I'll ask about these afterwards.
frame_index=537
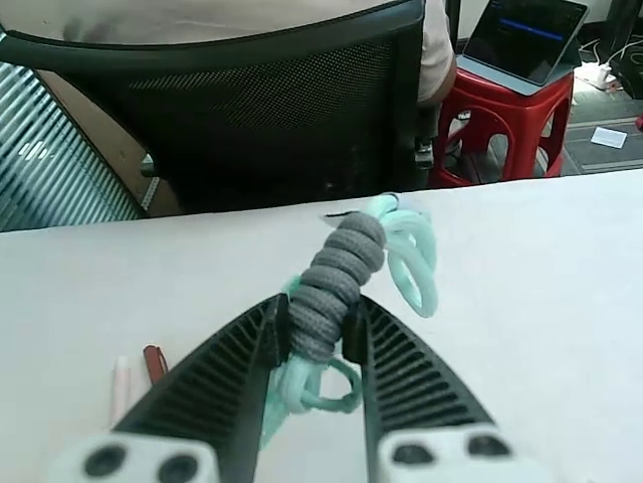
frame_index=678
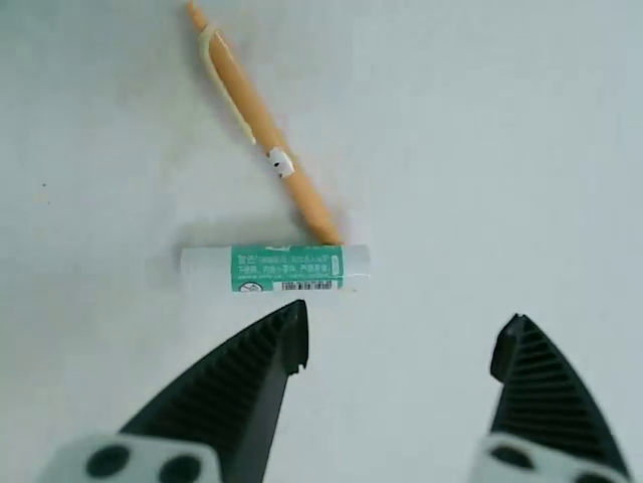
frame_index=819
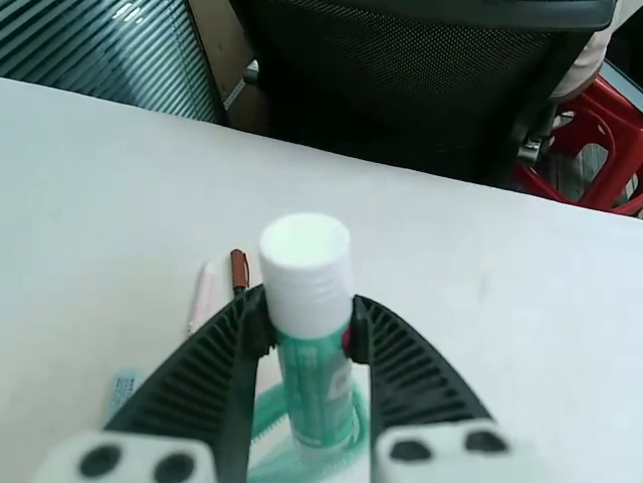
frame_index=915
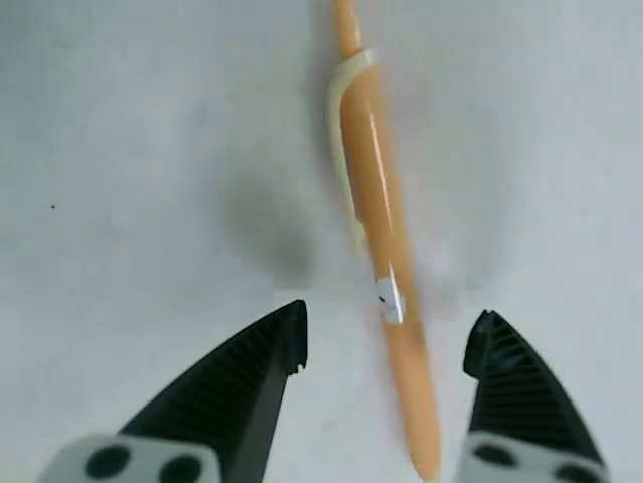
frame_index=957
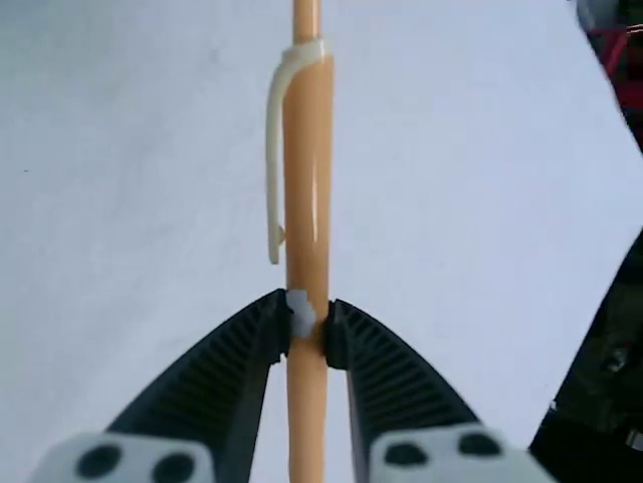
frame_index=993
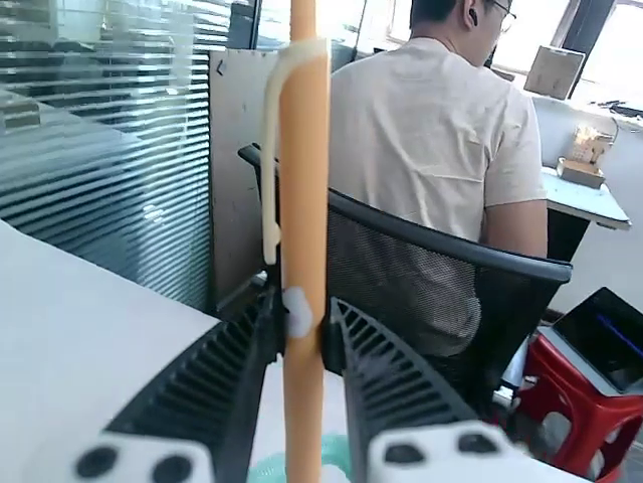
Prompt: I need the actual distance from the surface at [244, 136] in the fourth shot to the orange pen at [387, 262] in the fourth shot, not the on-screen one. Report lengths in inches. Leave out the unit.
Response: 2.5

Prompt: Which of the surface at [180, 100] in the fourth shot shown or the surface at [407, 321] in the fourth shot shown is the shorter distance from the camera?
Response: surface at [180, 100] in the fourth shot shown

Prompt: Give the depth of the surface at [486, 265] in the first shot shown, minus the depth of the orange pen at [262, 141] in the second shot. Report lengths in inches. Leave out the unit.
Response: 8.3

